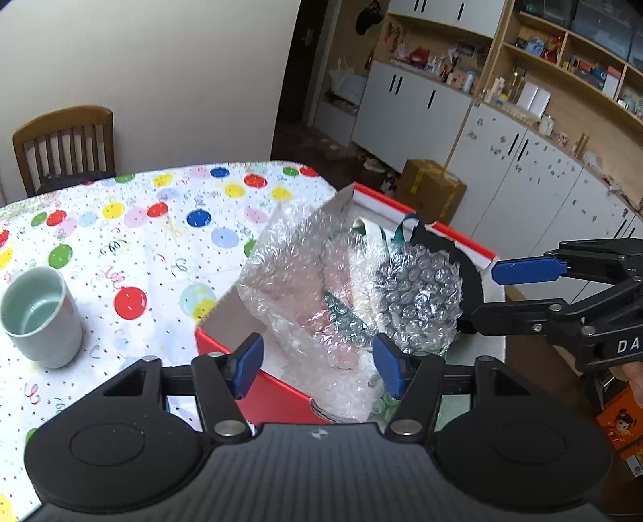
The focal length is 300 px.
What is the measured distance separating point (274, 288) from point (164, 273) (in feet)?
0.639

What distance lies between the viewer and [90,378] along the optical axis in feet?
0.714

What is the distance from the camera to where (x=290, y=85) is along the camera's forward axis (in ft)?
8.638

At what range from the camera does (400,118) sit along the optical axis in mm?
2045

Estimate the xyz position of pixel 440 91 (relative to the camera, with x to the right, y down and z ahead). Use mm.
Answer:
(834, -1207, 1687)

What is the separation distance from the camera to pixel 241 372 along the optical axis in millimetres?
99

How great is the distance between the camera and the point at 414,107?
190.5cm

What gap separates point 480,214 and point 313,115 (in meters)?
2.037

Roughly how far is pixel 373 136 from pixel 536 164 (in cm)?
138.7

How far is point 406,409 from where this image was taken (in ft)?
0.218

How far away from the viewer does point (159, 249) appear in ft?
1.199

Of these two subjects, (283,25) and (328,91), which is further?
(328,91)

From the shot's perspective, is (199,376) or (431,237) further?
(431,237)

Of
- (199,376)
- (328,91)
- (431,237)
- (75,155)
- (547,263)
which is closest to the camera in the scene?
(199,376)

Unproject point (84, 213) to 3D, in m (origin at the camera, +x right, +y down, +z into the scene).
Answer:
(-0.382, -0.089, 0.377)

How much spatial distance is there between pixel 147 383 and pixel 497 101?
2.150m

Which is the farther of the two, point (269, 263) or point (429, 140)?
point (429, 140)

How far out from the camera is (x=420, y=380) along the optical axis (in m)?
0.082

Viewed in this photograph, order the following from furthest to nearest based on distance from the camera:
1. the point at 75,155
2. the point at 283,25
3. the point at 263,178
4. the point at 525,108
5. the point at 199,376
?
the point at 525,108
the point at 283,25
the point at 75,155
the point at 263,178
the point at 199,376

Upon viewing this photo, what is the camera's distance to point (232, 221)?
0.440 m

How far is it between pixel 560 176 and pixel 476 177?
1.910 ft

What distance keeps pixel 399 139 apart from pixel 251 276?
7.375 feet

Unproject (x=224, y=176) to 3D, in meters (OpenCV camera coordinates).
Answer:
(-0.178, -0.172, 0.531)
